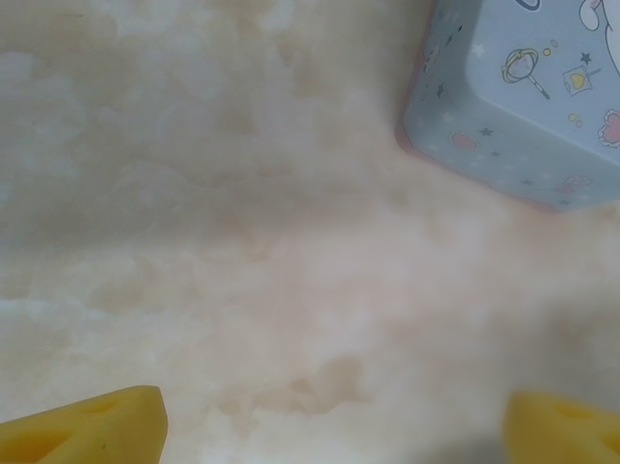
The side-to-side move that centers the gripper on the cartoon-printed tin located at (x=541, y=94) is 9cm right.
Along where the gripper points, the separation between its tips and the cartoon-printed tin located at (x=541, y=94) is 12cm.
